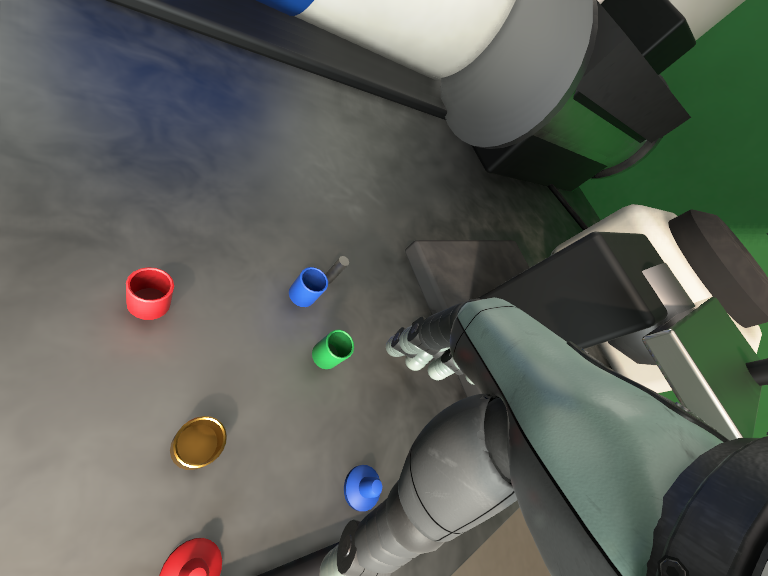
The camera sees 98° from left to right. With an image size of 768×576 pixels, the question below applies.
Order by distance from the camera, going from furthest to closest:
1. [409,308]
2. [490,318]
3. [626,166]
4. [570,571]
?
[626,166] → [409,308] → [490,318] → [570,571]

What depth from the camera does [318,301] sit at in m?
0.489

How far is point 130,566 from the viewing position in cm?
27.4

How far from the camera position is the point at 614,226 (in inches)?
33.11

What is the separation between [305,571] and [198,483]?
5.17 inches

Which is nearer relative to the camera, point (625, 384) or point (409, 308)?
point (625, 384)

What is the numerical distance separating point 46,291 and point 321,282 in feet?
0.919

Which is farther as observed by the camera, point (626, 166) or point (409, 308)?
point (626, 166)

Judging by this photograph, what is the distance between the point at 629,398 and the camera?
0.072m

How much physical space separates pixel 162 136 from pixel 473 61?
2.747 feet

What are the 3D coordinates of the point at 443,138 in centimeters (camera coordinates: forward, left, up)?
(97.9, -17.4, 43.8)

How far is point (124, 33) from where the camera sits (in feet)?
1.697

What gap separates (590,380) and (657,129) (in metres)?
1.492

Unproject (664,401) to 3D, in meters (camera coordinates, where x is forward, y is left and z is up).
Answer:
(0.071, -0.060, -0.024)

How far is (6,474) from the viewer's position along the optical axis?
26.1 centimetres

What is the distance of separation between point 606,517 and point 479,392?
0.509 metres

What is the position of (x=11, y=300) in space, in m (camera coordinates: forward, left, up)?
(0.308, 0.344, -0.012)

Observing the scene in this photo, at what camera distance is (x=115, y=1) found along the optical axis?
52.6 centimetres

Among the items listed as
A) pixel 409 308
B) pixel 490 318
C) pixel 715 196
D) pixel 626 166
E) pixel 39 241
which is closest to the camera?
pixel 490 318

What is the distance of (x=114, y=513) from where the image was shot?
283 mm

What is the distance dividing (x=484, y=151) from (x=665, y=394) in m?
2.059

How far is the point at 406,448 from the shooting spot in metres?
0.459
